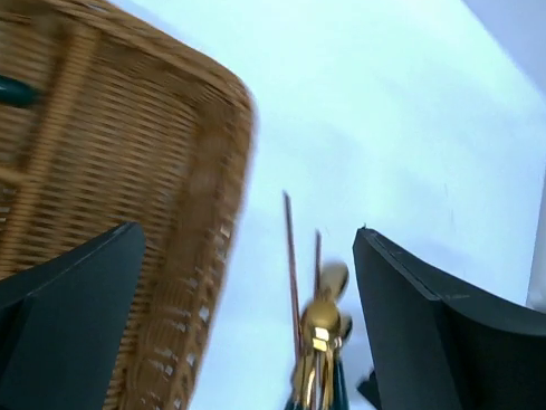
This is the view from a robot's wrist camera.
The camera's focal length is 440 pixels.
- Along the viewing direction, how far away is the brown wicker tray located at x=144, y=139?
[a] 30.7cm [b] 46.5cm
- [a] 30.7cm
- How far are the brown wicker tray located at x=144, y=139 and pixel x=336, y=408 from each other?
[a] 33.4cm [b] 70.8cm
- [a] 33.4cm
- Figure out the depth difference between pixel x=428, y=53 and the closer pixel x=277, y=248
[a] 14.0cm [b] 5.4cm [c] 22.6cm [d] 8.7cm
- [a] 14.0cm
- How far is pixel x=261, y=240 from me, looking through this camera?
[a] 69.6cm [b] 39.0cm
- [b] 39.0cm
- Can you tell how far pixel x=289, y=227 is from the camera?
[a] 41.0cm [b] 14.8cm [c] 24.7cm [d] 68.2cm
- [a] 41.0cm
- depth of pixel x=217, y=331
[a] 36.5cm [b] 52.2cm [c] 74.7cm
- [a] 36.5cm
